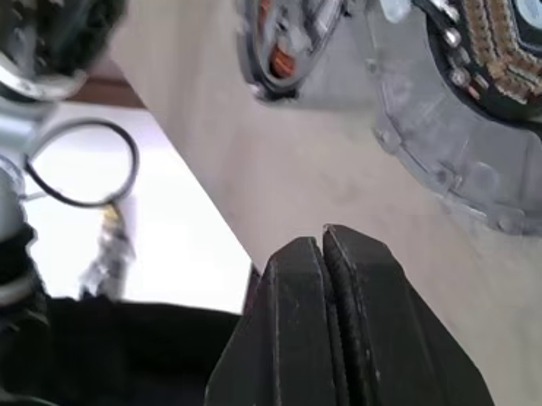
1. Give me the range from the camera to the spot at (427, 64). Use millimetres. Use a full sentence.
The spot at (427, 64) sits 146 mm from the camera.
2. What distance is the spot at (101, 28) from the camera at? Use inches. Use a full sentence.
From the lens, the spot at (101, 28) is about 11.6 in away.
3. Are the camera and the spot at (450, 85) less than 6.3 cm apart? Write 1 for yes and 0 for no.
0
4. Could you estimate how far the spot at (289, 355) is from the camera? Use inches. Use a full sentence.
The spot at (289, 355) sits 2.5 in from the camera.
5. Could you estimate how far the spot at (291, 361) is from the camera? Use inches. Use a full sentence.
The spot at (291, 361) has a depth from the camera of 2.5 in.
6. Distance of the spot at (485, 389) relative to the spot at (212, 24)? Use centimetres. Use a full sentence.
A string stretched from the spot at (212, 24) to the spot at (485, 389) would measure 35.1 cm.
